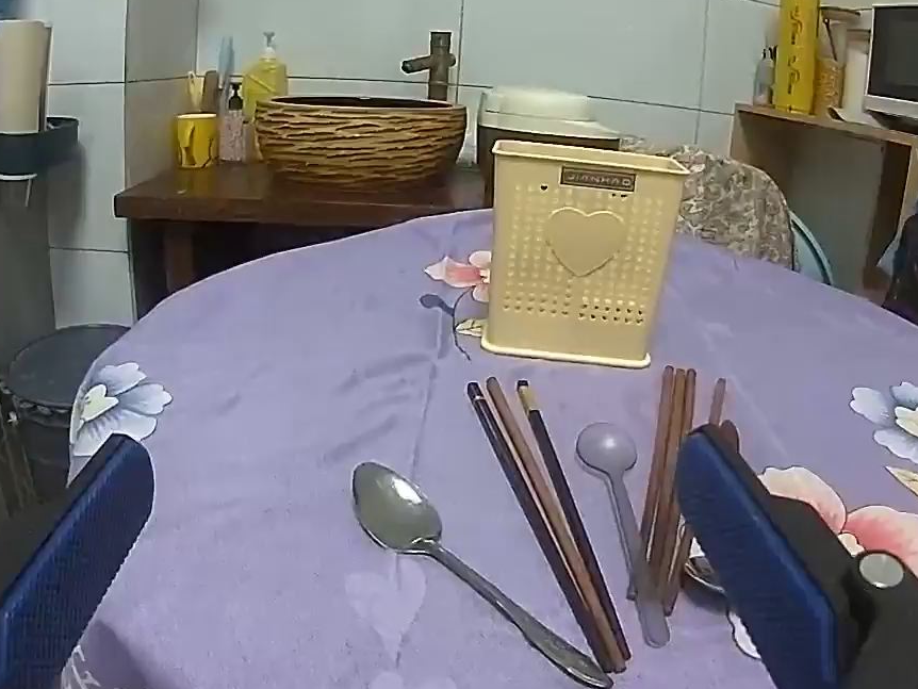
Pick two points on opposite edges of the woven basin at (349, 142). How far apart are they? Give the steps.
True span ≈ 14.0 cm
Edges: (359, 184), (361, 97)
Span in pixels = sqrt((361 - 359)^2 + (184 - 97)^2) = 87 px
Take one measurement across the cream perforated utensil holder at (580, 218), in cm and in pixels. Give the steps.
True span ≈ 12.7 cm
Edges: (494, 245), (665, 263)
Span in pixels = sqrt((665 - 494)^2 + (263 - 245)^2) = 172 px
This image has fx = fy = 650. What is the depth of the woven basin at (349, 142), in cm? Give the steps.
Depth = focal length * true span / span in pixels = 650 * 14.0 / 87 = 104.6 cm
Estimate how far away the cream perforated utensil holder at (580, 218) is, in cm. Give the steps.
Depth = focal length * true span / span in pixels = 650 * 12.7 / 172 = 48.0 cm
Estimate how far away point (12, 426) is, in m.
0.86
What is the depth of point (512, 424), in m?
0.38
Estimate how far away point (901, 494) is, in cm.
29.7
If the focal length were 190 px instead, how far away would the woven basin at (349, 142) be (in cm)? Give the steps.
Depth = focal length * true span / span in pixels = 190 * 14.0 / 87 = 30.6 cm
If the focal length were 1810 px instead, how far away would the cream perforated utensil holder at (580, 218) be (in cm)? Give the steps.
Depth = focal length * true span / span in pixels = 1810 * 12.7 / 172 = 133.6 cm
